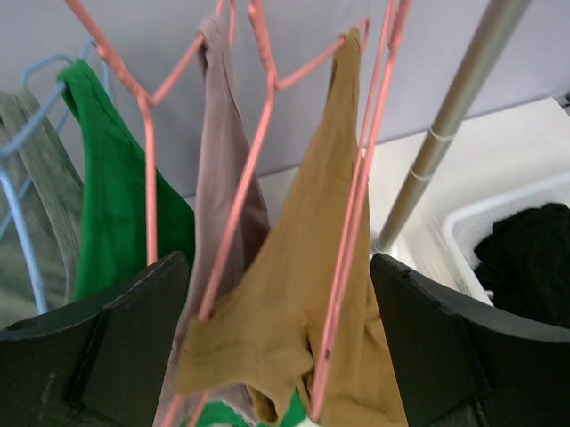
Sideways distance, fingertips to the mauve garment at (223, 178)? left by 4.8 cm
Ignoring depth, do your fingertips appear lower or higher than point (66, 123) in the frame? lower
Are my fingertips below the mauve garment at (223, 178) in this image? yes
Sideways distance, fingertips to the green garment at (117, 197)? left by 12.7 cm
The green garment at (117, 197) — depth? 26.3 cm
